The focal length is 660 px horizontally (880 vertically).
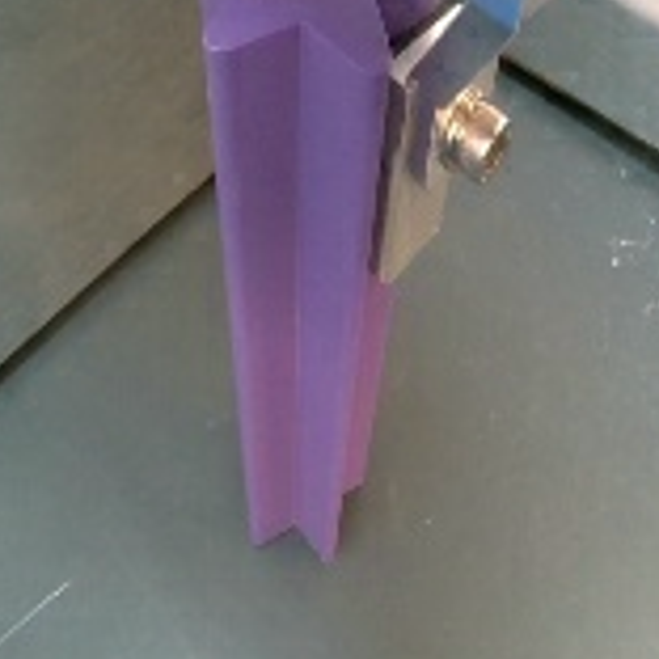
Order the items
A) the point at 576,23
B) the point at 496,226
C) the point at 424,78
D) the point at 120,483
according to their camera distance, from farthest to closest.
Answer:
the point at 576,23 > the point at 496,226 > the point at 120,483 > the point at 424,78

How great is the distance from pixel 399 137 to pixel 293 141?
0.91 inches

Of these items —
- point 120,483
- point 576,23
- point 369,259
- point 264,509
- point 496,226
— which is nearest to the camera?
point 369,259

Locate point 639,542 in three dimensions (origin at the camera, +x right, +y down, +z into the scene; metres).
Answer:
(0.103, 0.053, 0.224)

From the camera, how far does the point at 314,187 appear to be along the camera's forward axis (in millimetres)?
144

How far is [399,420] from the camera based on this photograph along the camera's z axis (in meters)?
0.245

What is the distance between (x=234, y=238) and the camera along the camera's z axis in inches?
5.92

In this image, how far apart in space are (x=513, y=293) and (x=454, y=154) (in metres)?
0.155

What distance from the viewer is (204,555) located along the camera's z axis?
221 mm

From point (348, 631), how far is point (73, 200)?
164 millimetres

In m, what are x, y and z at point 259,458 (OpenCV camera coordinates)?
(-0.022, 0.030, 0.203)

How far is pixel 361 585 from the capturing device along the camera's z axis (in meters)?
0.217

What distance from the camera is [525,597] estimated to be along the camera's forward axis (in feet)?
0.707

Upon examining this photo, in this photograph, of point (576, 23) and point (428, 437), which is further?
point (576, 23)

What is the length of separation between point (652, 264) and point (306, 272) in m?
0.183

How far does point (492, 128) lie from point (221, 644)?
148 millimetres

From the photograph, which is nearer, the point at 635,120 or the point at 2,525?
the point at 2,525

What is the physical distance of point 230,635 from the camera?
0.209 meters

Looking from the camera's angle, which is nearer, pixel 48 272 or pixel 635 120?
pixel 48 272

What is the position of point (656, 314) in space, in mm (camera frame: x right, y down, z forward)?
(130, -5, 268)

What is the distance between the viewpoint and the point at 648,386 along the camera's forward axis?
252mm

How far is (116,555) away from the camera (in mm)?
220

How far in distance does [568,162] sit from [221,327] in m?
0.169
